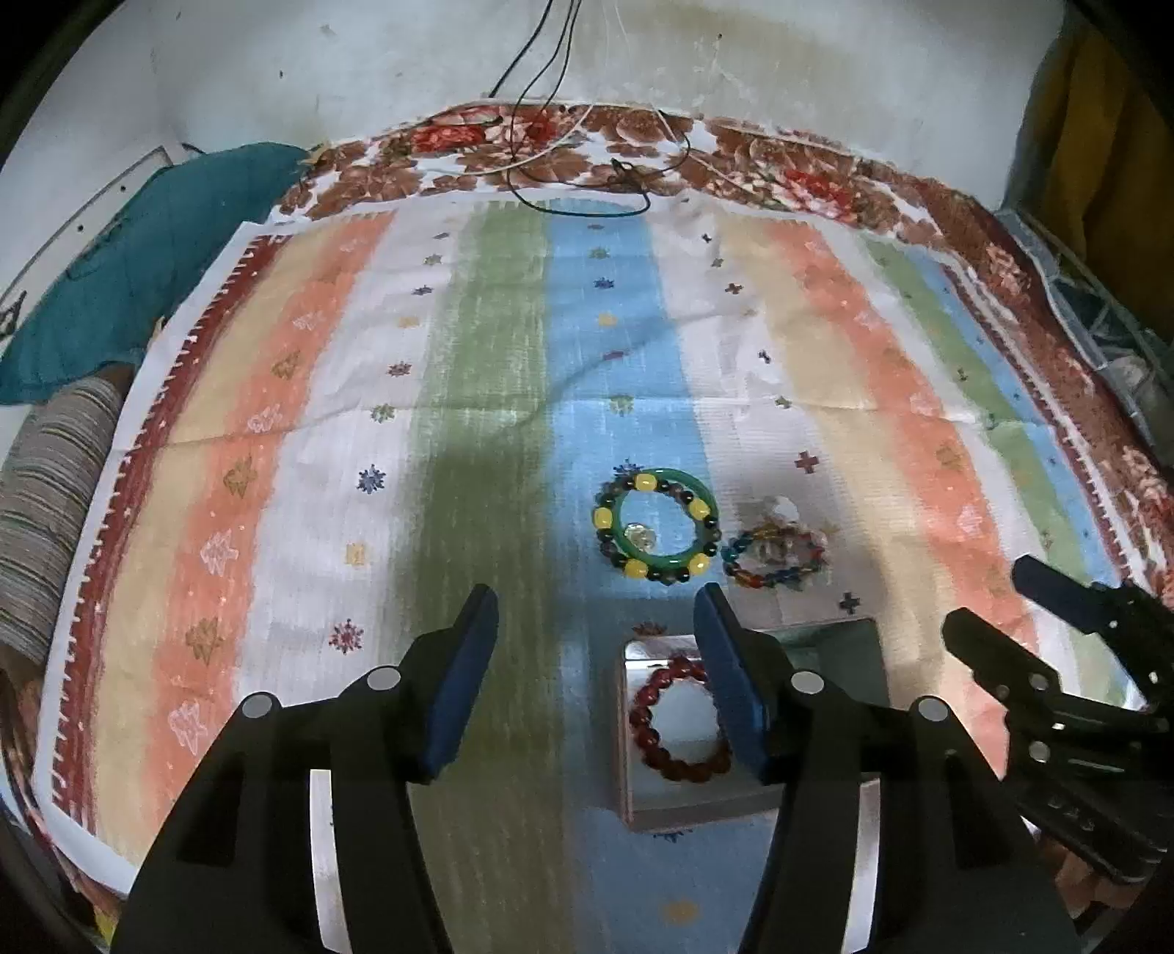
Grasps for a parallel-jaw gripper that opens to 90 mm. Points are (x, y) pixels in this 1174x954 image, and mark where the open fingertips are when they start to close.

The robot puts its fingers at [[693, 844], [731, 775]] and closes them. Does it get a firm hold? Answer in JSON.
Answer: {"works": true}

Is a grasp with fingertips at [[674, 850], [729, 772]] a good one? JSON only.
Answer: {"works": true}

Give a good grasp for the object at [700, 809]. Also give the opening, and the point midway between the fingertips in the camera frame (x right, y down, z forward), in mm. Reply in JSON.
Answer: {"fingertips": [[625, 849], [676, 780]], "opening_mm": 43, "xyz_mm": [27, 158, 172]}

